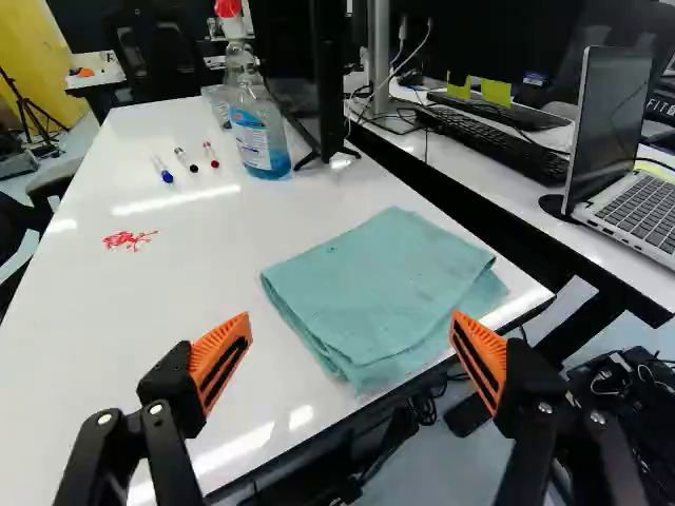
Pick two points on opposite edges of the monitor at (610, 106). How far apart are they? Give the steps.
Actual size ≈ 21.1 cm
Opposite edges: (598, 192), (619, 49)
Apparent size = √((619 − 598)² + (192 − 49)²) = 145 px
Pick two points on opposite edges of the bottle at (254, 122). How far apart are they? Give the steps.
Actual size ≈ 9.5 cm
Opposite edges: (232, 127), (282, 117)
Apparent size = √((282 − 232)² + (127 − 117)²) = 51 px
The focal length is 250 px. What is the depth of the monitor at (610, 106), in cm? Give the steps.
Distance = focal length × actual size ÷ apparent size = 250 × 21.1 ÷ 145 = 36.4 cm
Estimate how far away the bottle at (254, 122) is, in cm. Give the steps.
Distance = focal length × actual size ÷ apparent size = 250 × 9.5 ÷ 51 = 46.6 cm
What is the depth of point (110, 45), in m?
1.026
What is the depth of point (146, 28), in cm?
99.6
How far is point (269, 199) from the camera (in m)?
0.449
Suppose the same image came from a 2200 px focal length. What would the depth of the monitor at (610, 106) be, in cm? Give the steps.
Distance = focal length × actual size ÷ apparent size = 2200 × 21.1 ÷ 145 = 320.1 cm
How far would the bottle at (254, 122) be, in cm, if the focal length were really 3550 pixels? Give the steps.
Distance = focal length × actual size ÷ apparent size = 3550 × 9.5 ÷ 51 = 661.3 cm
